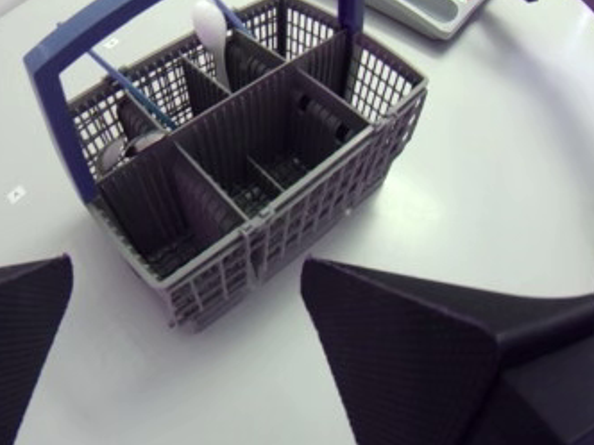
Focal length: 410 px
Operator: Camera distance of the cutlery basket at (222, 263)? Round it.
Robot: approximately 21 centimetres
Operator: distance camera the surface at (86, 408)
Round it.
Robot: approximately 25 centimetres
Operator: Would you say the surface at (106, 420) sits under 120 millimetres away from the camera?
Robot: nope
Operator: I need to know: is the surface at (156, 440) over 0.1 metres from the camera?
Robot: yep
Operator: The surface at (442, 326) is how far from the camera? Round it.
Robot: approximately 6 centimetres
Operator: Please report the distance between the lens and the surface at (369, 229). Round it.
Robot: approximately 33 centimetres
